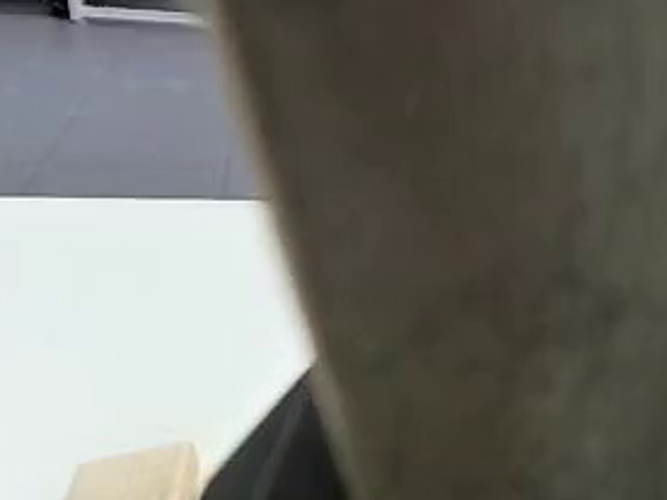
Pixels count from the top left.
Work out how far the point at column 402, row 385 is from the camera's viewpoint. Roughly is fine.
roughly 2 inches
From the camera, how far is the point at column 639, row 481? Roughly is fine.
roughly 2 inches
Please determine how far apart the point at column 470, row 491 and the point at column 605, row 235 are. Roughly is fine.
roughly 1 inch
i need the depth for the point at column 373, row 192
Roughly is fine.
roughly 2 inches
